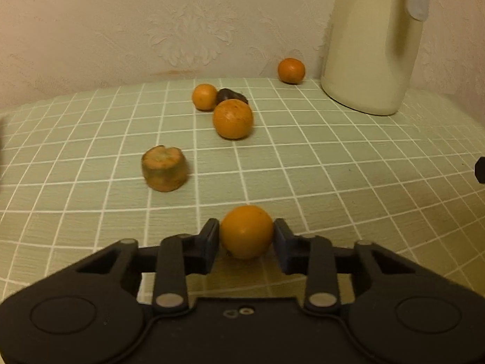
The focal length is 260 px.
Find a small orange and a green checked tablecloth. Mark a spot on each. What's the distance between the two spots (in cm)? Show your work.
Small orange: pixel (246, 232), depth: about 13.5 cm
Green checked tablecloth: pixel (358, 172), depth: about 23.2 cm
Gap in the image plane: about 11.0 cm
Depth gap = 23.2 - 13.5 = 9.7 cm
Total distance = sqrt(gap in the image plane^2 + depth gap^2) = sqrt(11.0^2 + 9.7^2) = 14.7 cm
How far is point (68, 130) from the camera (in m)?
0.256
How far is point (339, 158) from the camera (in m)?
0.244
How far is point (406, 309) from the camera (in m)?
0.050
